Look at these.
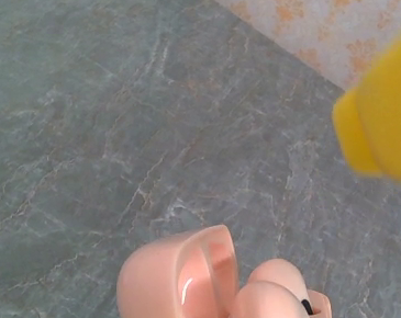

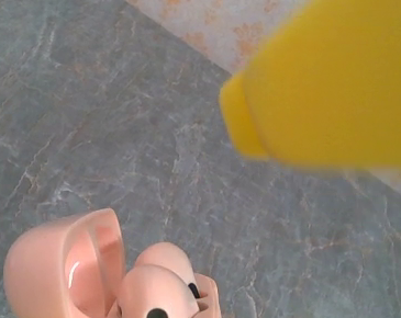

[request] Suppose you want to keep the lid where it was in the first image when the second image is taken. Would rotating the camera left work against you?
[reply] No.
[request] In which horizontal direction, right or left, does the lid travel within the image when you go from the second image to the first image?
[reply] Right.
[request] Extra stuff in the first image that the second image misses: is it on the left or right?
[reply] Left.
